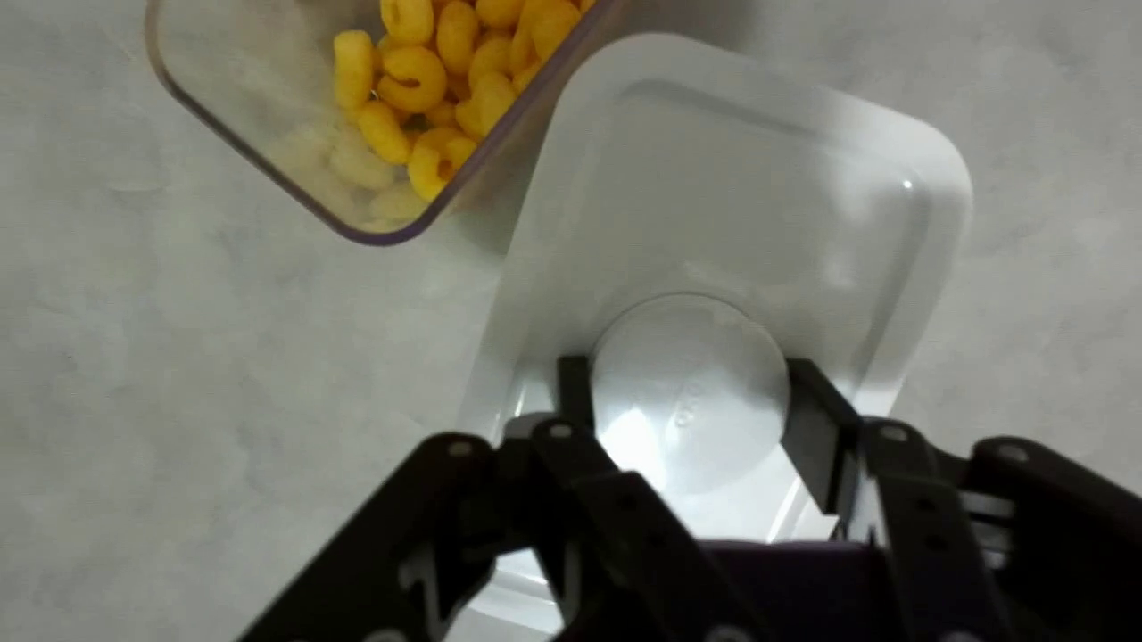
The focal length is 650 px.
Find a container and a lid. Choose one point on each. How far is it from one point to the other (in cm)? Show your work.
Container: pixel (239, 52), depth ~ 34.1 cm
Lid: pixel (743, 219), depth ~ 16.7 cm
Gap across the image ~ 24.6 cm
Depth gap = 34.1 - 16.7 = 17.4 cm
Distance = sqrt(gap across the image**2 + depth gap**2) = sqrt(24.6**2 + 17.4**2) = 30.1 cm
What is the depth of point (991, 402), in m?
0.372
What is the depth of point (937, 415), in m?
0.374
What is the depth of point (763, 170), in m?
0.164
